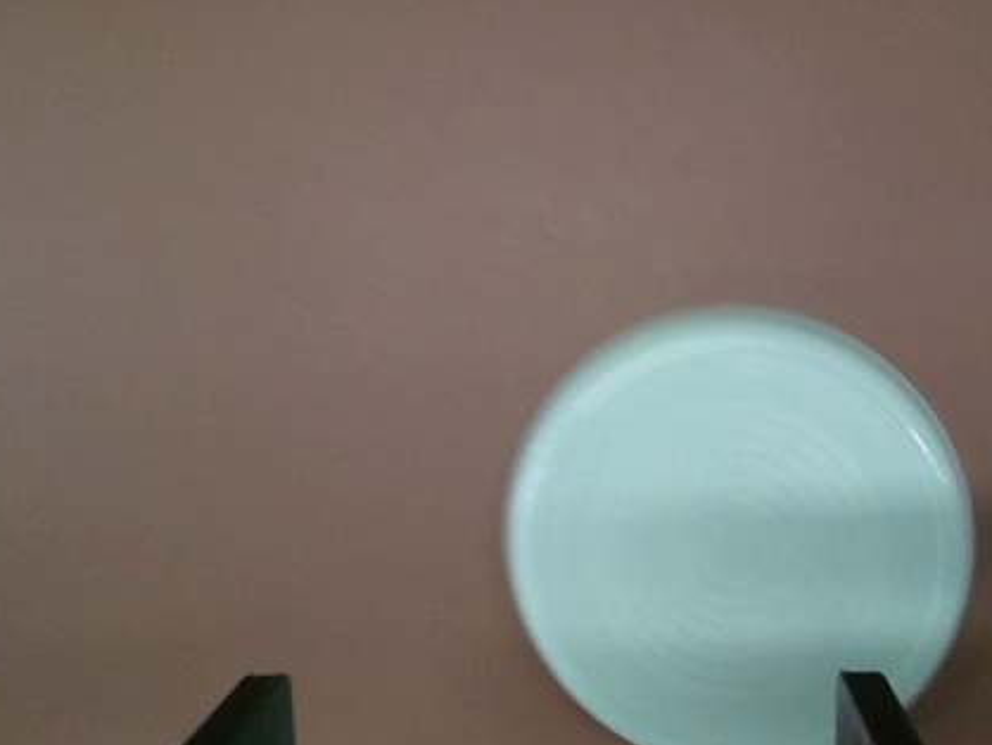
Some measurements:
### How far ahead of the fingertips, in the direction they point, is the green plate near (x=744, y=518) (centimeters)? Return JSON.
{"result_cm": 18.0}

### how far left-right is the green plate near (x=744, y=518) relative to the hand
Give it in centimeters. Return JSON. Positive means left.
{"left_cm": -5.6}

